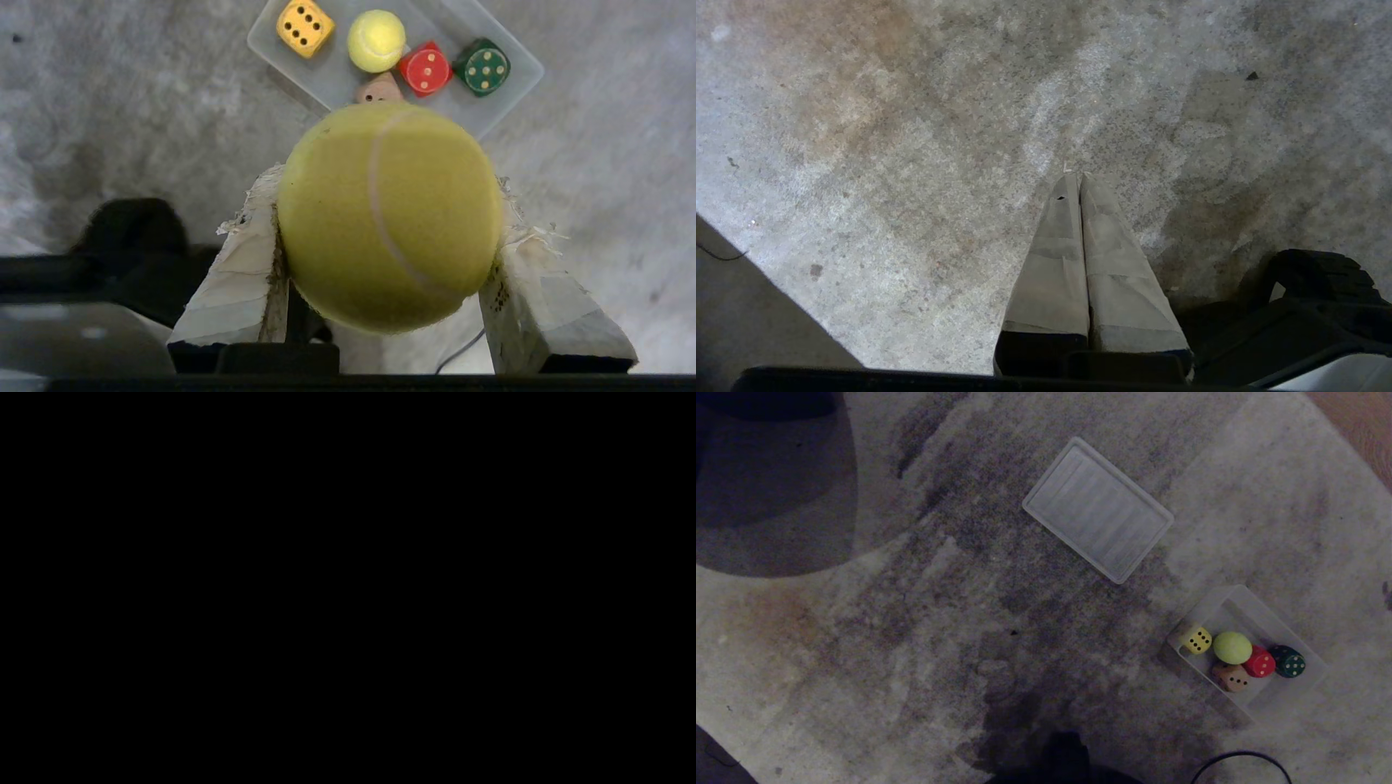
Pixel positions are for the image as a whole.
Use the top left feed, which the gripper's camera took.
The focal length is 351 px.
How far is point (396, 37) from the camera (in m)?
0.362
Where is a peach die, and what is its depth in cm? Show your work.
Pixel: (378, 90)
Edge pixels: (358, 88), (397, 86)
Span in pixels = sqrt((397 - 358)^2 + (88 - 86)^2) = 39 px
Actual span ≈ 4.5 cm
Distance = focal length * actual span / span in pixels = 351 * 4.5 / 39 = 40.5 cm
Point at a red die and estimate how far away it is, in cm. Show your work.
Pixel: (425, 69)
Edge pixels: (414, 51), (439, 90)
Span in pixels = sqrt((439 - 414)^2 + (90 - 51)^2) = 46 px
Actual span ≈ 4.9 cm
Distance = focal length * actual span / span in pixels = 351 * 4.9 / 46 = 37.4 cm
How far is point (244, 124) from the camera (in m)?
0.468
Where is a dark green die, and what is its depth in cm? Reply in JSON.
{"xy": [481, 66], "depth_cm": 37.6}
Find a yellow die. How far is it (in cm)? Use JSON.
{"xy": [305, 27], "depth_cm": 36.6}
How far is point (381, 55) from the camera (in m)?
0.367
